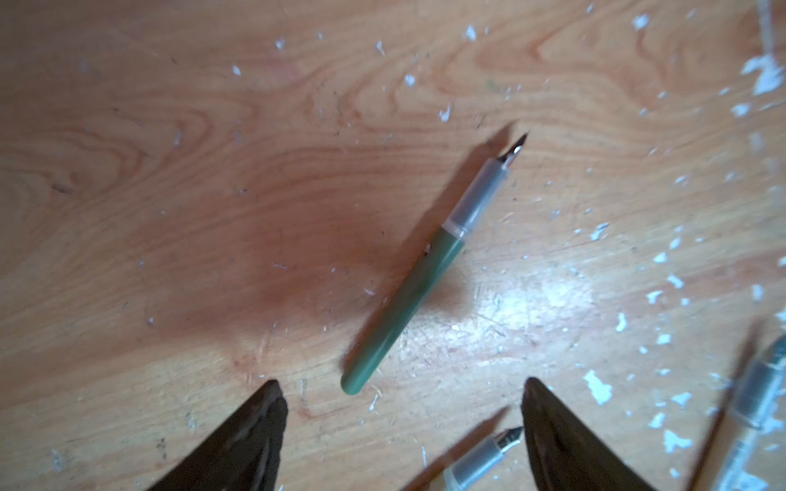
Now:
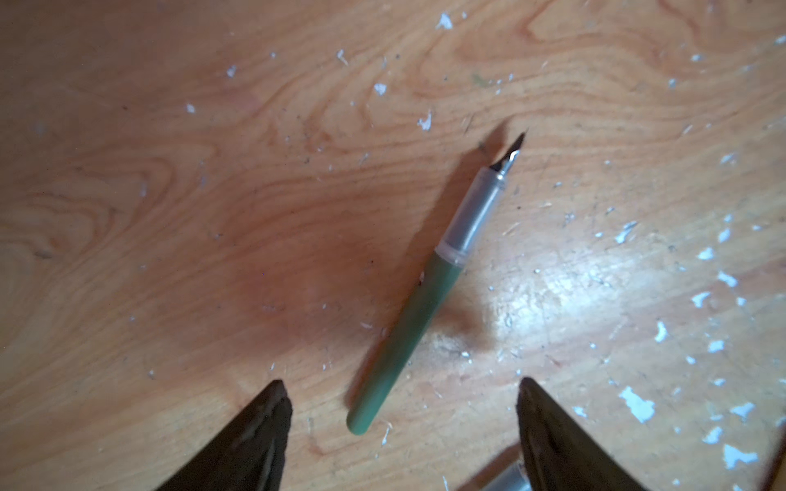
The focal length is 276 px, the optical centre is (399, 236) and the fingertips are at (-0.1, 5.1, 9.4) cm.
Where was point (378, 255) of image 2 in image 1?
[389, 227]
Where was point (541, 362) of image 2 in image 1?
[521, 341]
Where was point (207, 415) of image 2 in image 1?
[201, 368]
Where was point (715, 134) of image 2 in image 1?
[673, 158]
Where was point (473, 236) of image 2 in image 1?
[476, 217]
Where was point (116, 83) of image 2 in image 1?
[169, 36]
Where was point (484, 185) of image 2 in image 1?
[490, 173]
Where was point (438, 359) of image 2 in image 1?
[431, 331]
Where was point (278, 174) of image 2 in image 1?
[309, 141]
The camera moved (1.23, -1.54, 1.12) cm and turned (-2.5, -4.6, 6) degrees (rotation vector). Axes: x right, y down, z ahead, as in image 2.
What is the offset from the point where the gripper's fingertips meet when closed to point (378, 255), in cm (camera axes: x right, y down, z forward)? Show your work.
In image 1: (389, 227)
Lens distortion: small
Corrected for the turn = (389, 227) rotated by (2.5, 4.6, -6) degrees = (410, 215)
Shift in y = 215 - 255 = -40 px
Pixels from centre = 215 - 236 = -21 px
Depth = (focal length * move down - pixels from centre * move ahead) / shift = (276 * (-1.54) - (-21) * 1.12) / (-40) = (-425.04 - (-23.52)) / (-40) = -401.52 / (-40) = 10.0 cm
Right of the camera = (x - centre x) * depth / focal length = (378 - 399) * 10.0 / 276 = -0.8 cm
Down from the camera = (y - centre y) * depth / focal length = (255 - 236) * 10.0 / 276 = 0.7 cm
From the fingertips = (right, down, depth) - fingertips = (-0.8, 0.7, 10.0) - (-0.1, 5.1, 9.4) = (-0.7, -4.4, 0.6) cm
If I closed now, would that point be between the fingertips? no
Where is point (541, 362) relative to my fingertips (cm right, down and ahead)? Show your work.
In image 1: (521, 341)
Lens distortion: small
Corrected for the turn = (521, 341) rotated by (2.5, 4.6, -6) degrees = (557, 317)
Shift in y = 317 - 362 = -45 px
Pixels from centre = 317 - 236 = 81 px
Depth = (focal length * move down - pixels from centre * move ahead) / shift = (276 * (-1.54) - 81 * 1.12) / (-45) = (-425.04 - 90.72) / (-45) = -515.76 / (-45) = 11.5 cm
Right of the camera: about 5.9 cm
Down from the camera: about 4.9 cm
From the fingertips = (right, down, depth) - fingertips = (5.9, 4.9, 11.5) - (-0.1, 5.1, 9.4) = (6.0, -0.2, 2.1) cm
If I closed now, would that point be between the fingertips? no
